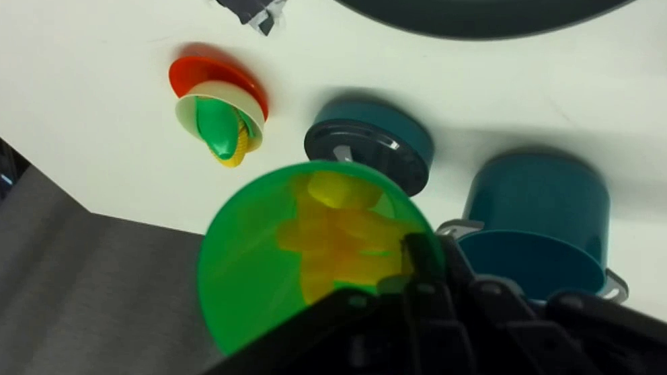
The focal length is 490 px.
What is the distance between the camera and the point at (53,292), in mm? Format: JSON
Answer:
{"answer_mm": 1336}
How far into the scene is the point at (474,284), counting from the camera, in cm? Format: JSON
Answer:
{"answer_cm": 13}
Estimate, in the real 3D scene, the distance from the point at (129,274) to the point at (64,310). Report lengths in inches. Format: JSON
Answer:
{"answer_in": 7}
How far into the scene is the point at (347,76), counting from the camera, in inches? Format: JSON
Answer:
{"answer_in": 15}
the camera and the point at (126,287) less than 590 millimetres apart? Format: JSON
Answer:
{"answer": false}
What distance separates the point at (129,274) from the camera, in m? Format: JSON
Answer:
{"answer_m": 1.32}
